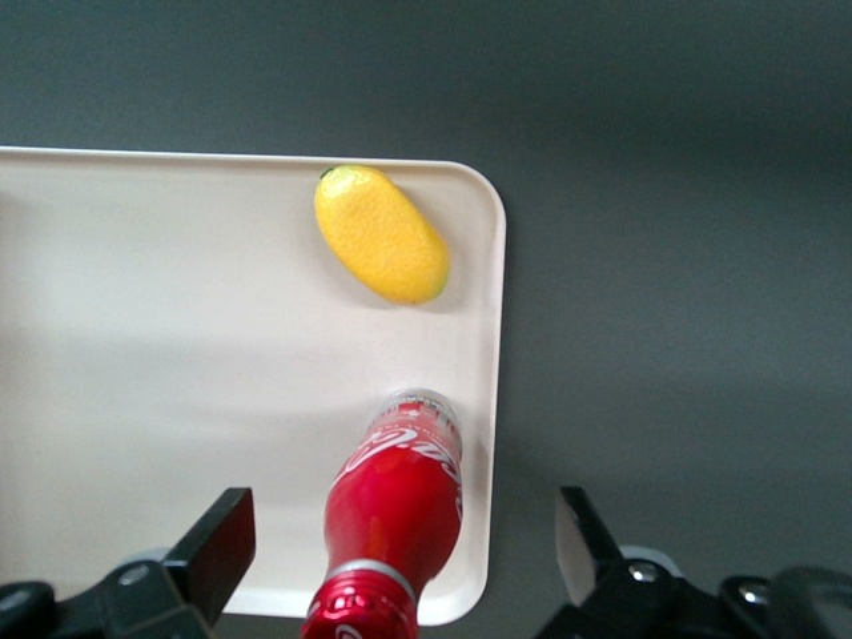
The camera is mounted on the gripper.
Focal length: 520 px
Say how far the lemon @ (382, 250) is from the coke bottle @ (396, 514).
about 5.2 inches
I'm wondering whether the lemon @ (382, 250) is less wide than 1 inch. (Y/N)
N
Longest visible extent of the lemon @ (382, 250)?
about 3.3 inches
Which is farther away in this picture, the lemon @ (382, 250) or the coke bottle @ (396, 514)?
the lemon
